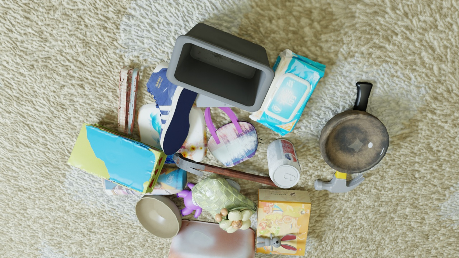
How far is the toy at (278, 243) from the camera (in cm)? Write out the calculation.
Endpoints: (256, 238), (295, 238)
True size ≈ 11.0 cm
Size in pixels = 295 − 256 = 39 px
Focal length ≈ 330 px
Distance = focal length × true size ÷ size in pixels = 330 × 11.0 ÷ 39 = 93.1 cm
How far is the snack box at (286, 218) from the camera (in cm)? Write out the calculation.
Endpoints: (283, 189), (283, 254)
True size ≈ 19.1 cm
Size in pixels = 254 − 189 = 65 px
Distance = focal length × true size ÷ size in pixels = 330 × 19.1 ÷ 65 = 97.0 cm
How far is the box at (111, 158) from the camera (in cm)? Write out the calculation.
Endpoints: (75, 142), (159, 175)
True size ≈ 23.6 cm
Size in pixels = √((159 − 75)² + (175 − 142)²) = 90 px
Distance = focal length × true size ÷ size in pixels = 330 × 23.6 ÷ 90 = 86.5 cm
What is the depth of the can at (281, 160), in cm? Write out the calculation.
Endpoints: (281, 138), (286, 188)
True size ≈ 12.9 cm
Size in pixels = √((286 − 281)² + (188 − 138)²) = 50 px
Distance = focal length × true size ÷ size in pixels = 330 × 12.9 ÷ 50 = 85.1 cm
